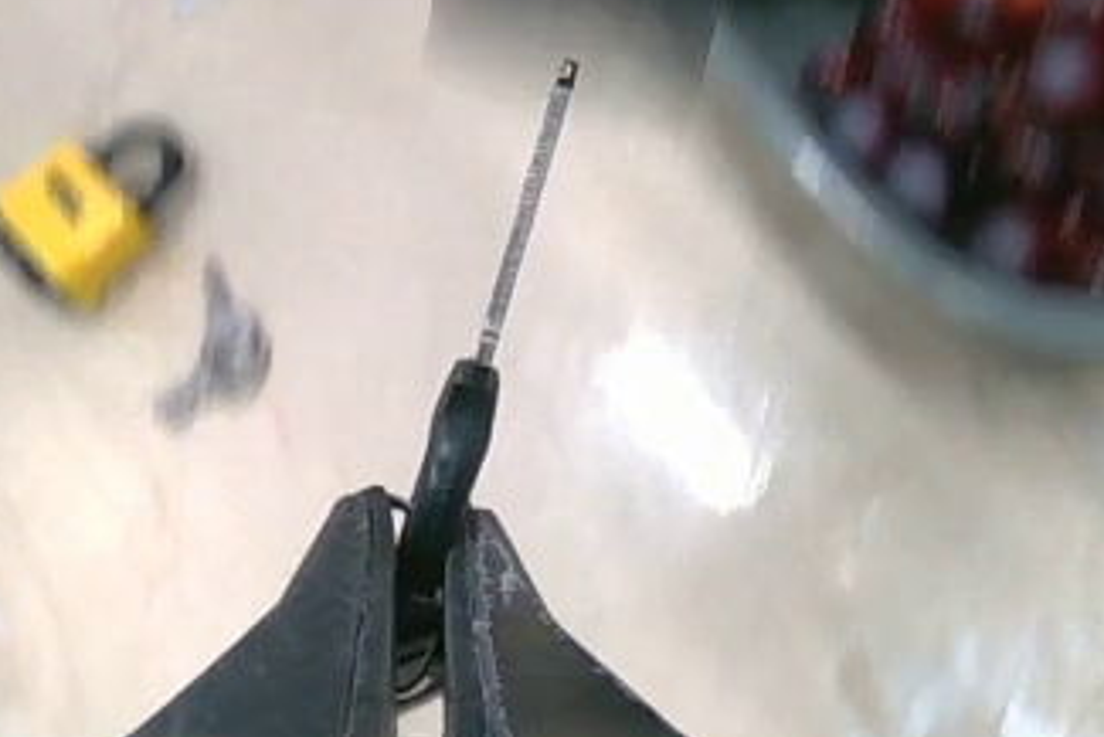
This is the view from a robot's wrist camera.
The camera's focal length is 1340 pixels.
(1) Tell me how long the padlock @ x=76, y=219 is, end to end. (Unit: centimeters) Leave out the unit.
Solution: 7
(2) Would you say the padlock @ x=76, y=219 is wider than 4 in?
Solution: No.
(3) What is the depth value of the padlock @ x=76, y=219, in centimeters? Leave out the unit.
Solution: 43
